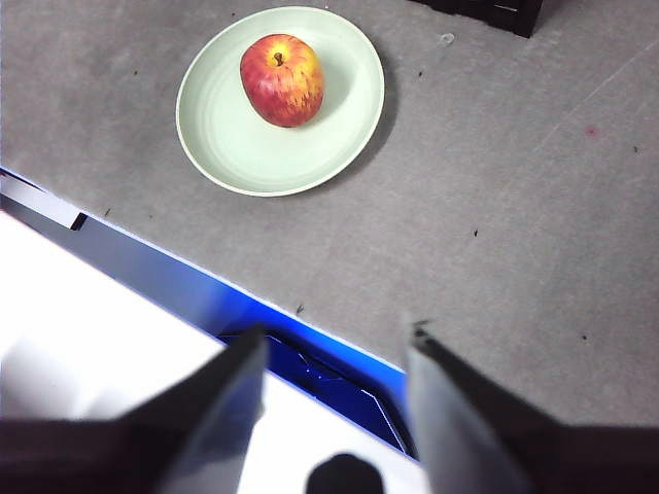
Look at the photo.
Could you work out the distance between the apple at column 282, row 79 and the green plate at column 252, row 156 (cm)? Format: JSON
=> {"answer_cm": 8.3}
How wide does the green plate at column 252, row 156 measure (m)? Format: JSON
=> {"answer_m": 0.197}
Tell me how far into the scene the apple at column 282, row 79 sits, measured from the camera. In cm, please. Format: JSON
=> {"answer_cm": 38.3}
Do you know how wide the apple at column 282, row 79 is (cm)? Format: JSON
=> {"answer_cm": 6.7}
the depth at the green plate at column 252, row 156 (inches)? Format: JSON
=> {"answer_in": 17.2}
